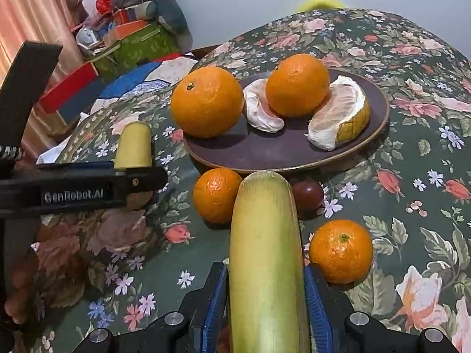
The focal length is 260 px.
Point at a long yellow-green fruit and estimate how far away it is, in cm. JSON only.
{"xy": [269, 325], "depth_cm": 9.0}
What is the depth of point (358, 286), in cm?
12.4
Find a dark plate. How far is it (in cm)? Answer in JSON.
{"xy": [244, 149], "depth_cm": 21.3}
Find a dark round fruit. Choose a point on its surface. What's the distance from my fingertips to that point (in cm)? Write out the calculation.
Where the fingertips would meet: pixel (265, 280), depth: about 12.9 cm
Dark round fruit: pixel (308, 191), depth: about 15.0 cm
Forward = object depth - fingertip depth = 15.0 - 12.9 = 2.1 cm
Right of the fingertips: about 2.6 cm
Down from the fingertips: about -4.7 cm
Distance = sqrt(forward^2 + right^2 + down^2) = sqrt(2.1^2 + 2.6^2 + (-4.7)^2) = 5.8 cm
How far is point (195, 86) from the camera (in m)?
0.190
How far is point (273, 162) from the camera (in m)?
0.188
